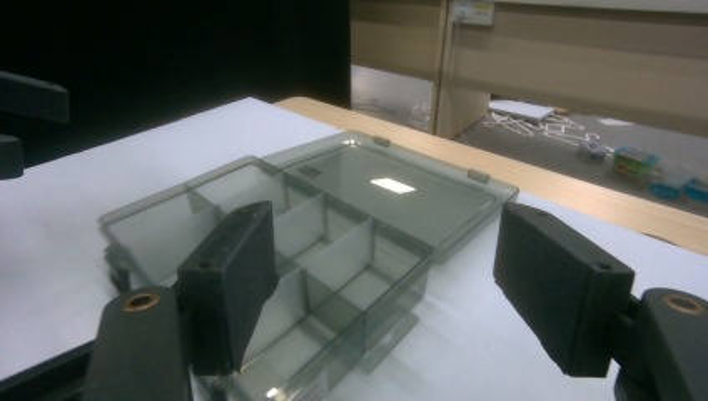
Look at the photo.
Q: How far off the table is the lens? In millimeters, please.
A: 190
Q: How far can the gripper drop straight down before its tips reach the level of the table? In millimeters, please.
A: 121
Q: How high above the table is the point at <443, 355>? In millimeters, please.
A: 0
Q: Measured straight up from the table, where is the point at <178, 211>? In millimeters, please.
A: 27
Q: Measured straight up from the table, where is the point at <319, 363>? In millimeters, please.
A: 38
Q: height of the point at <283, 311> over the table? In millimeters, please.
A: 21
